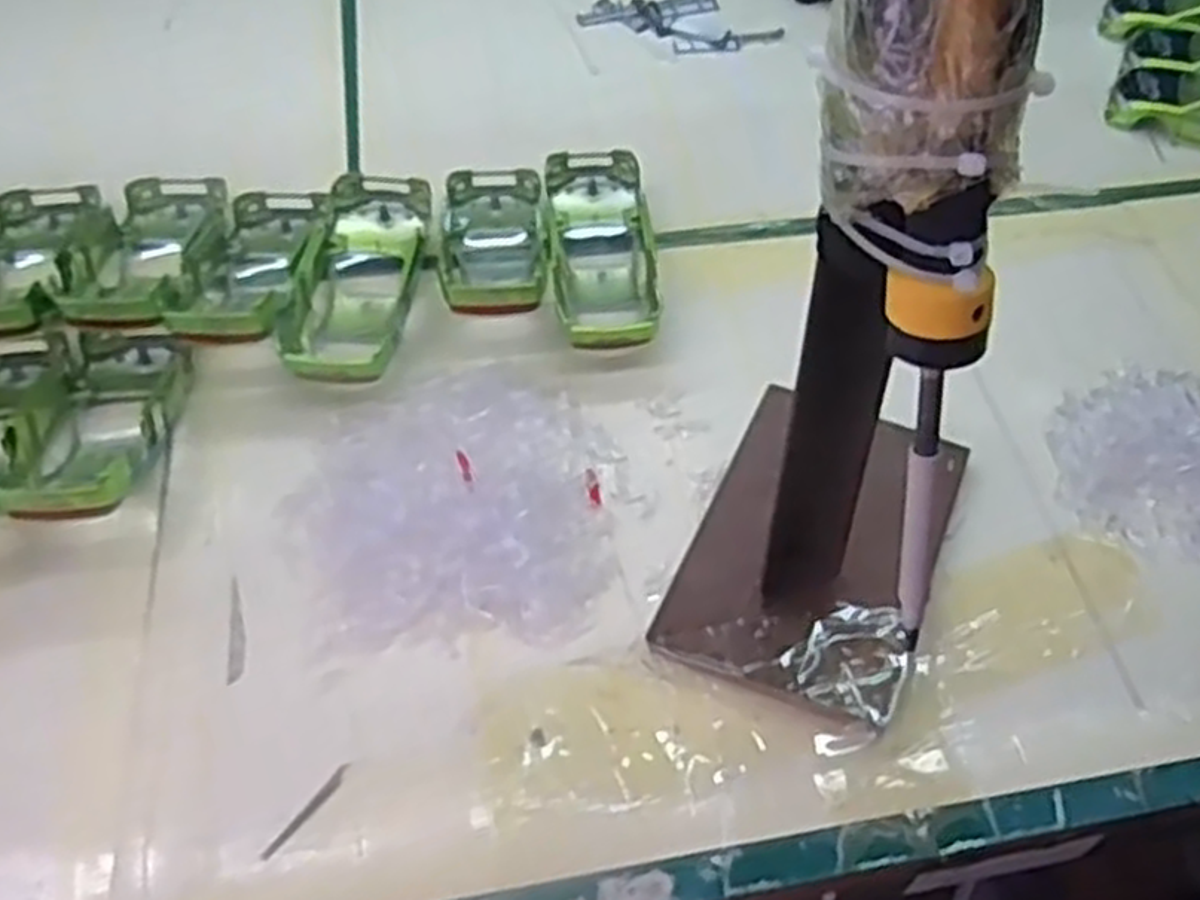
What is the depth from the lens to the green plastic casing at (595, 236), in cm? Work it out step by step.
Opposite edges: (592, 152), (610, 349)
Real size across the line of sight ≈ 10.4 cm
Size in the image = √((610 - 592)² + (349 - 152)²) = 198 px
Focal length ≈ 1100 px
Depth = focal length × real size / size in the image = 1100 × 10.4 / 198 = 57.8 cm
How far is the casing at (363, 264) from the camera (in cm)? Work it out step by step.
Opposite edges: (390, 177), (322, 380)
Real size across the line of sight ≈ 10.9 cm
Size in the image = √((390 - 322)² + (380 - 177)²) = 214 px
Depth = focal length × real size / size in the image = 1100 × 10.9 / 214 = 56.0 cm
